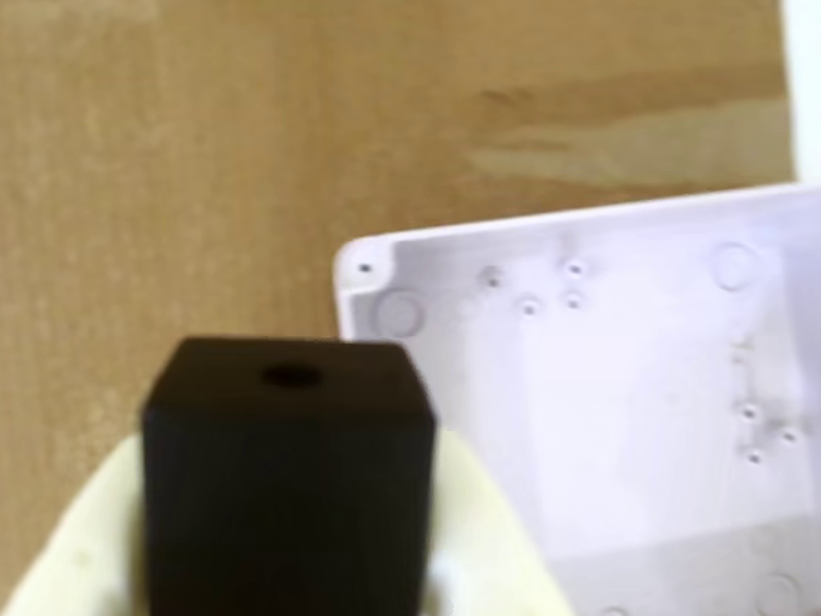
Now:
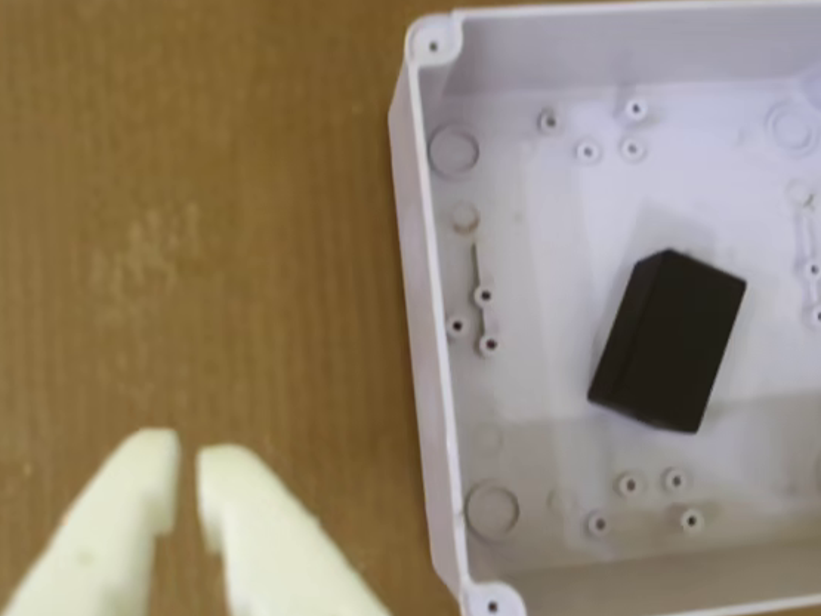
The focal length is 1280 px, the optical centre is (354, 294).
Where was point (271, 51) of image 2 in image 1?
[216, 224]
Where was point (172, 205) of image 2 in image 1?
[129, 380]
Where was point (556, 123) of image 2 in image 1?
[499, 282]
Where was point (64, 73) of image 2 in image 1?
[13, 257]
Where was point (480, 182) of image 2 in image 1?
[426, 348]
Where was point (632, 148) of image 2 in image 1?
[572, 304]
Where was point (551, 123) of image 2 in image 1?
[493, 284]
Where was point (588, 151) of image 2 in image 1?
[529, 309]
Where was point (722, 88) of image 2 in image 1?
[657, 233]
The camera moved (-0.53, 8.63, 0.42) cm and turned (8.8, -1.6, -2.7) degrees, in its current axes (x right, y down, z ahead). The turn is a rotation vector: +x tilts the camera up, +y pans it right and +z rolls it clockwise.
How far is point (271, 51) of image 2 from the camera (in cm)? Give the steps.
Match in image 1: (216, 224)
Lens distortion: small
With the camera's turn undone = (216, 224) rotated by (-8.8, 1.6, 2.7) degrees = (251, 415)
Shift in y = 415 − 51 = 364 px
Pixels from centre = 415 − 294 = 121 px
Depth = (focal length × move down − pixels from centre × move ahead) ÷ shift = (1280 × 8.63 − 121 × 0.42) ÷ 364 = (11046.4 − 50.82) ÷ 364 = 10995.58 ÷ 364 = 30.2 cm
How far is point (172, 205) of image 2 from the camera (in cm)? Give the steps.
Match in image 1: (129, 380)
Lens distortion: small
With the camera's turn undone = (129, 380) rotated by (-8.8, 1.6, 2.7) degrees = (153, 570)
Shift in y = 570 − 205 = 365 px
Pixels from centre = 570 − 294 = 276 px
Depth = (focal length × move down − pixels from centre × move ahead) ÷ shift = (1280 × 8.63 − 276 × 0.42) ÷ 365 = (11046.4 − 115.92) ÷ 365 = 10930.48 ÷ 365 = 29.9 cm
